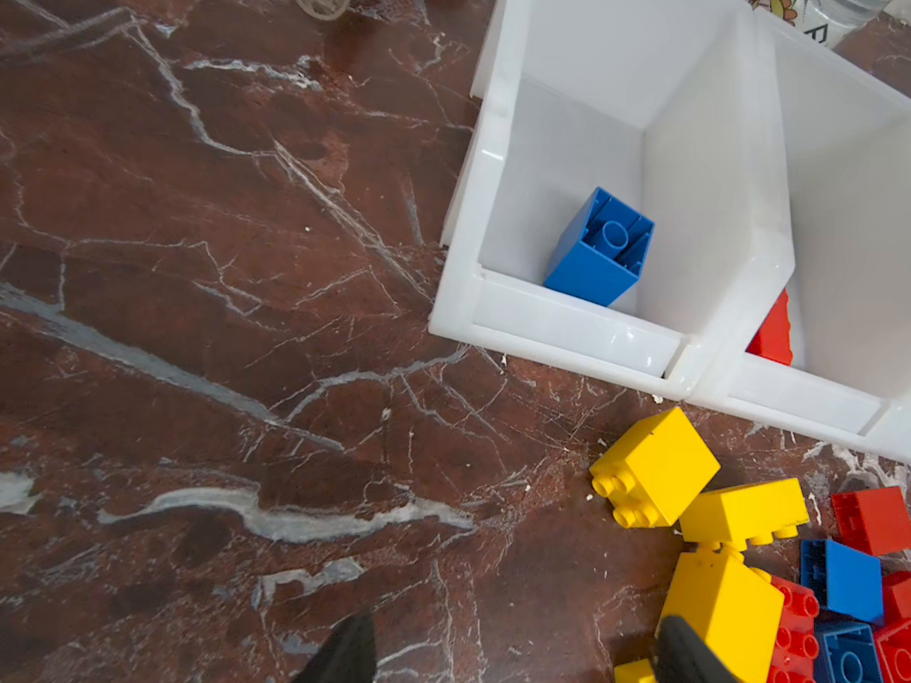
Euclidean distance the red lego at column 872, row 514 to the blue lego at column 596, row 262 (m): 0.205
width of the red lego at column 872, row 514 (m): 0.041
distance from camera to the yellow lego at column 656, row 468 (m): 0.195
